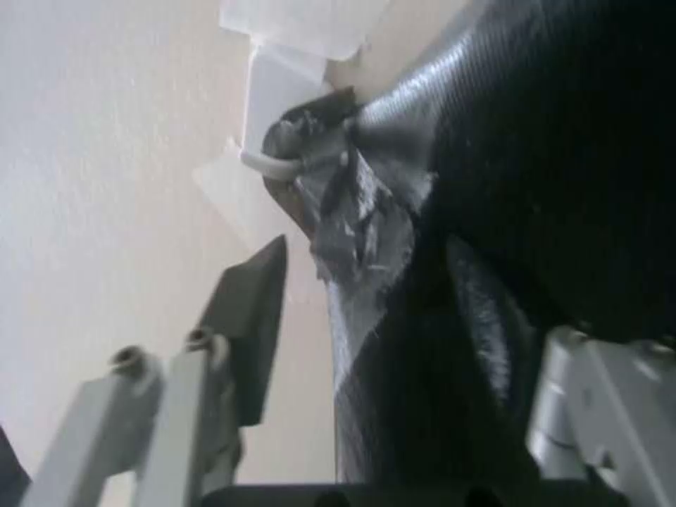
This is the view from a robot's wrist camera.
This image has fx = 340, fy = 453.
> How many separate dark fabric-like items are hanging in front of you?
There is one dark item hanging there.
> Give the depth of the wall hook @ (271, 164) relative to the camera.
I'd say 0.130m.
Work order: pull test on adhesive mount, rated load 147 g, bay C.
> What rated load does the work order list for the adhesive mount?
The work order lists a rated load of 147 g.
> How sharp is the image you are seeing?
Soft and somewhat blurry.
> Let me check the distance from the wall hook @ (271, 164) to point (415, 184).
approx 0.054m
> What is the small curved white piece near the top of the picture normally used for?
It is a hook, normally used for hanging things up.
